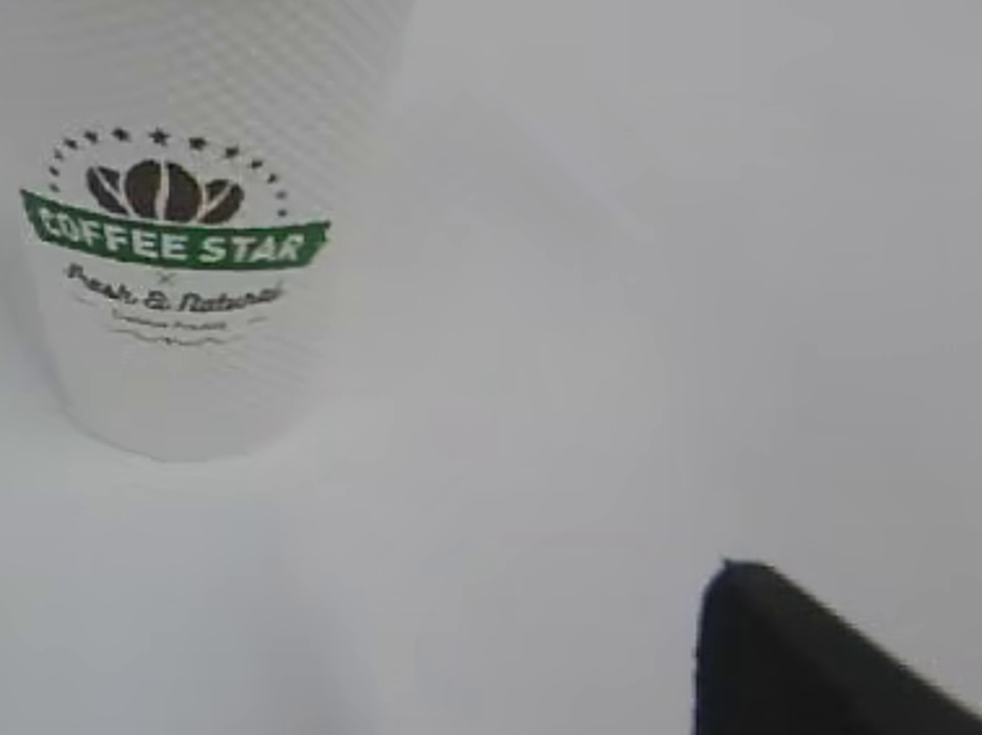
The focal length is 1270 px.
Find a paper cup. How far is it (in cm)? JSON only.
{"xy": [136, 94], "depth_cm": 19.6}
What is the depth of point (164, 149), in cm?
20.4
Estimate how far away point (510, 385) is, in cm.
28.8
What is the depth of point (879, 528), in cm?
26.2
